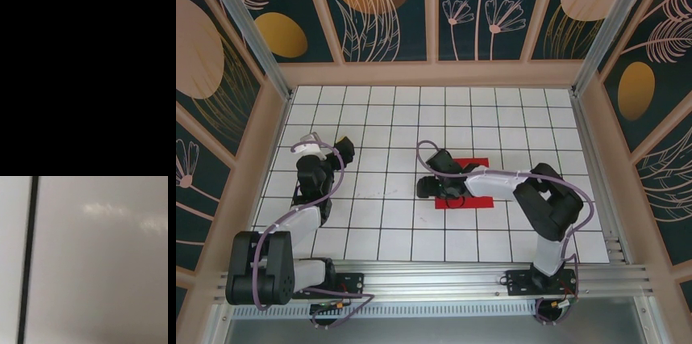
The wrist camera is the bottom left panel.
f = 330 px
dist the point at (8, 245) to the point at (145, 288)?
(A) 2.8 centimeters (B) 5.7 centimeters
(B)
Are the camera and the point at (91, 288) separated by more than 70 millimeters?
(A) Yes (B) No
(A)
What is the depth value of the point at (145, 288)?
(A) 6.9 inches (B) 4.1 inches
(B)
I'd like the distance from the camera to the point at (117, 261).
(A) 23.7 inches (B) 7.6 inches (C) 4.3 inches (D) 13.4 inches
(C)
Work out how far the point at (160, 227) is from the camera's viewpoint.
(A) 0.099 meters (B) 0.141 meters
(A)
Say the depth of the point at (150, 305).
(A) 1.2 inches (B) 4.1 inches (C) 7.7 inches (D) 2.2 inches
(B)
